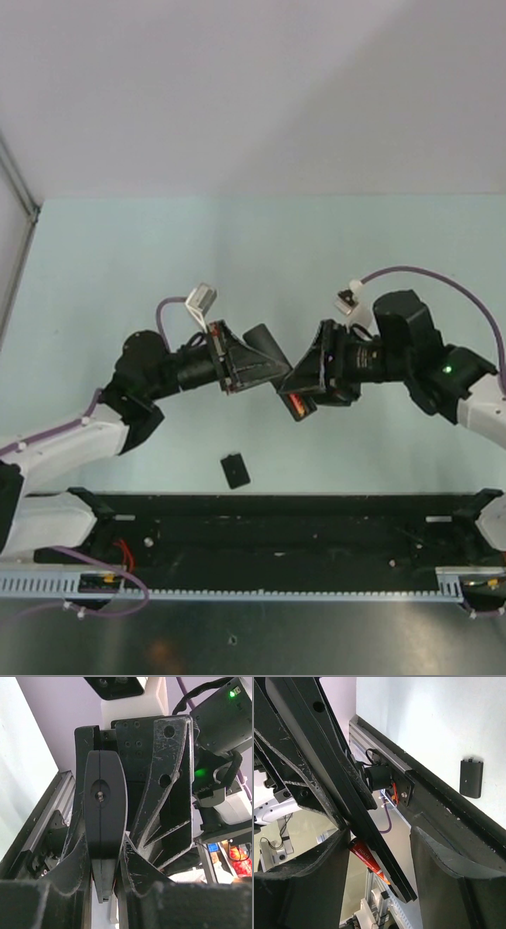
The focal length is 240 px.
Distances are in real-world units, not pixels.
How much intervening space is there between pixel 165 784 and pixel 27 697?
635mm

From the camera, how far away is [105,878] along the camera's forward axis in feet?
0.351

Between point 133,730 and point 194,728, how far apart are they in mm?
75

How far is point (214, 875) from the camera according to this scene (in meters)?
1.022

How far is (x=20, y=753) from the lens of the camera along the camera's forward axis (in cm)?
51.7

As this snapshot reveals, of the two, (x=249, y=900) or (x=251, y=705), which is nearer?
(x=249, y=900)

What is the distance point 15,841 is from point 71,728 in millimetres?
399

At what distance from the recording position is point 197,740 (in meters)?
0.243

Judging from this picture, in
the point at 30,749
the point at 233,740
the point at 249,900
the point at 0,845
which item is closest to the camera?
the point at 249,900

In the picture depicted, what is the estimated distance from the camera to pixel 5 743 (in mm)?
467

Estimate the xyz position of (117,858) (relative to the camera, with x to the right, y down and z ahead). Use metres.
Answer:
(-0.004, 0.022, 0.098)

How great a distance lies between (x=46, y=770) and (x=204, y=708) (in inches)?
19.00

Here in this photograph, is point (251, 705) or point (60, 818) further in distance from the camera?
point (60, 818)

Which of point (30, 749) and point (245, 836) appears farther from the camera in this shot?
point (245, 836)

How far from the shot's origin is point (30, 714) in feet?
1.997

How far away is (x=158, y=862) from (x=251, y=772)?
0.693 meters

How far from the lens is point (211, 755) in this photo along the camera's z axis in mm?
280

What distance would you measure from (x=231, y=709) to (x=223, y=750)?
0.043m

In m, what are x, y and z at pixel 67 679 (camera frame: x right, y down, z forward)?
(-0.156, -0.331, 0.633)

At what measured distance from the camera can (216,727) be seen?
22.9 centimetres

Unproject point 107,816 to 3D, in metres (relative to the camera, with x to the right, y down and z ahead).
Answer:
(-0.007, 0.005, 0.088)

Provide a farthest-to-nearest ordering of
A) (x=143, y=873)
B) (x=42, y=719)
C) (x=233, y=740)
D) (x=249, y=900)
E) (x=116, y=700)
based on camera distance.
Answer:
(x=42, y=719) → (x=233, y=740) → (x=116, y=700) → (x=143, y=873) → (x=249, y=900)

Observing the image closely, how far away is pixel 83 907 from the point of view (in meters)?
0.068
